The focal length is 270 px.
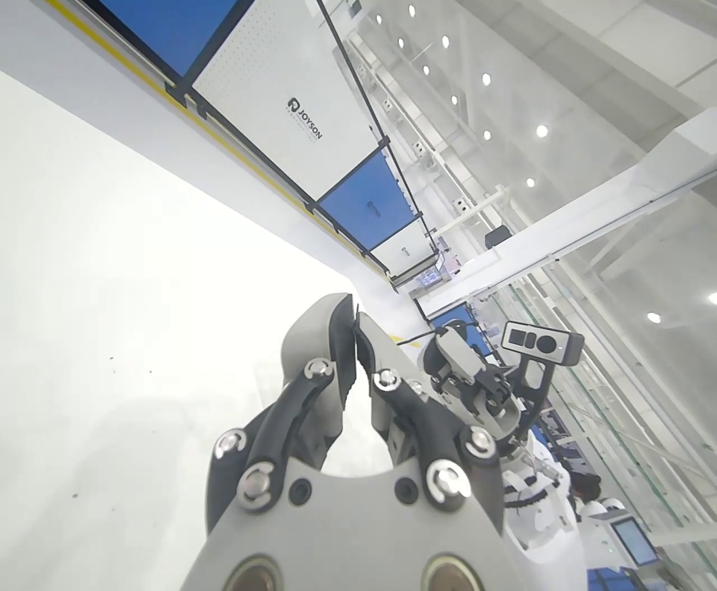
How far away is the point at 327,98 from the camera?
173.9 centimetres

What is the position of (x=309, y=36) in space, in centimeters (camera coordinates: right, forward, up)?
(-26.3, 144.2, 161.1)

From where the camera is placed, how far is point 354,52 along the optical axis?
4.94 m

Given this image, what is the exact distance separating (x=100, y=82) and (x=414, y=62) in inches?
236.00

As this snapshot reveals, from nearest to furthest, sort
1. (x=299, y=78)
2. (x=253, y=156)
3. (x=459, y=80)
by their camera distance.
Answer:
(x=299, y=78)
(x=253, y=156)
(x=459, y=80)

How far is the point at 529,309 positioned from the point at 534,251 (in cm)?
215.7

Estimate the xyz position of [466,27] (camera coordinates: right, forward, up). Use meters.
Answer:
(1.661, 3.632, 4.238)

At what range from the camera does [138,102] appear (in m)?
1.25

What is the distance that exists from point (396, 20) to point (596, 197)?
4843 mm

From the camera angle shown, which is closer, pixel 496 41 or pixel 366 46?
pixel 496 41

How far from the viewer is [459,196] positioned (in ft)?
16.38

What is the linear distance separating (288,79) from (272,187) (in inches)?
27.28

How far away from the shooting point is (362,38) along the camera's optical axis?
16.273 ft

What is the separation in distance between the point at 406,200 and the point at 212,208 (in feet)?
8.71

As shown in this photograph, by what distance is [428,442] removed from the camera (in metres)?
0.07

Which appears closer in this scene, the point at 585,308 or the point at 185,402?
the point at 185,402

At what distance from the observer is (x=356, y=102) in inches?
71.33

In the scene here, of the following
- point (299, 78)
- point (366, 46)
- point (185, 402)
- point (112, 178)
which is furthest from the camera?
point (366, 46)

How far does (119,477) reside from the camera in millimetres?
171

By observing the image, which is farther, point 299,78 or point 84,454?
point 299,78

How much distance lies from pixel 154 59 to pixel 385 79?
18.462 feet

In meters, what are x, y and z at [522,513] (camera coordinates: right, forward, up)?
(0.180, 0.264, -0.215)

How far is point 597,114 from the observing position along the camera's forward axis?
9.064 feet
